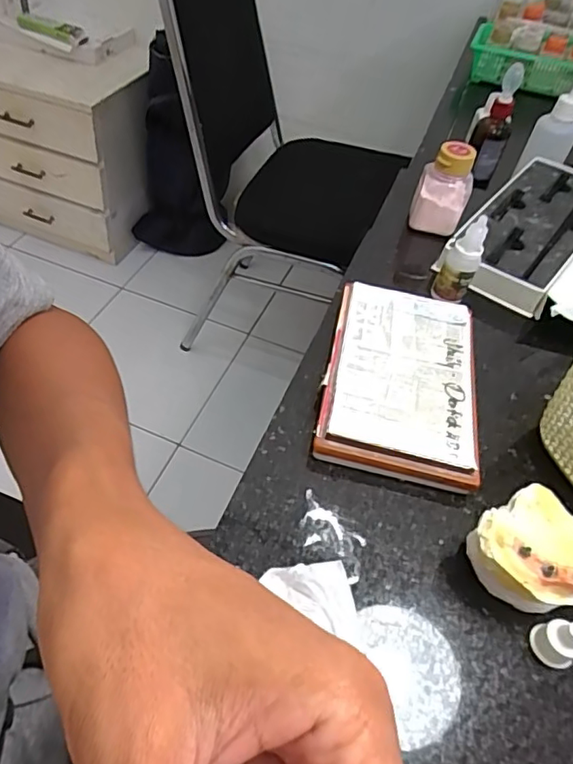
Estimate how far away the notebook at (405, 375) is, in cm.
36.6
